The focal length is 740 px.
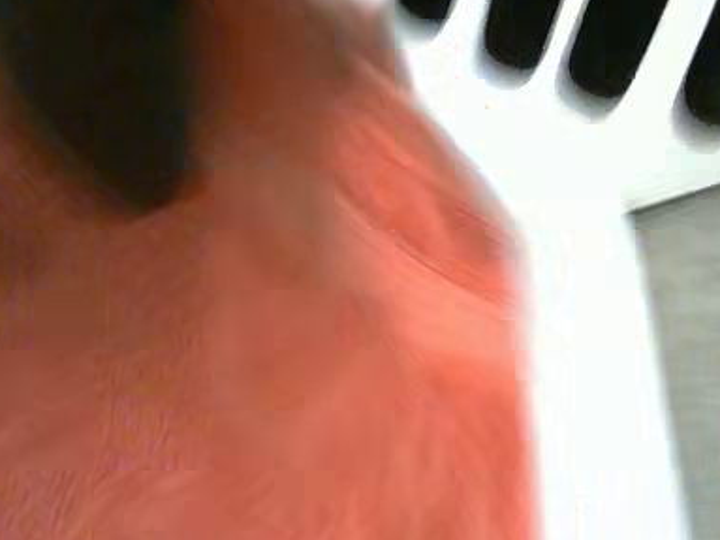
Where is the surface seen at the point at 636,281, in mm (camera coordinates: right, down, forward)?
(286, 13, 744)

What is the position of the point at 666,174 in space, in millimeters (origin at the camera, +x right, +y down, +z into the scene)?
(335, -104, 774)

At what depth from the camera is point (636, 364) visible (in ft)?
2.12

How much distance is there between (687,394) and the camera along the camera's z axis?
2.250ft

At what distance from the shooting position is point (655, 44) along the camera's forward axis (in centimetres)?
65.8

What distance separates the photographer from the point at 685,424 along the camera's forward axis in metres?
0.67

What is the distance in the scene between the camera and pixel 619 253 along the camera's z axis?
2.369 feet

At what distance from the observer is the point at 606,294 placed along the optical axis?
0.63m

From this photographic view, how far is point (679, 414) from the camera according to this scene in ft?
2.22

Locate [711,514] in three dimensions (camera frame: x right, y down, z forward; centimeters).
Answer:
(29.8, 20.8, 61.8)

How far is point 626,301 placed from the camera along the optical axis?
0.69 m

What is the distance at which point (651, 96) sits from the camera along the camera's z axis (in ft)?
2.30
